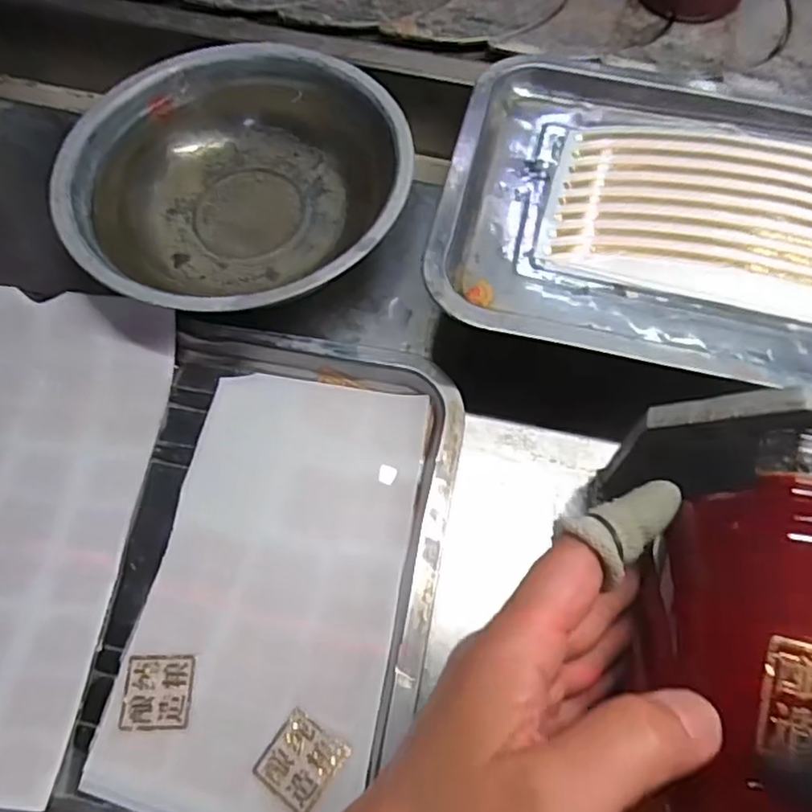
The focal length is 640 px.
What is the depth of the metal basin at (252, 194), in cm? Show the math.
Edges: (50, 176), (413, 176)
Physical span ≈ 22.3 cm
Apparent span = 413 - 50 = 363 px
Distance = focal length * physical span / apparent span = 640 * 22.3 / 363 = 39.3 cm
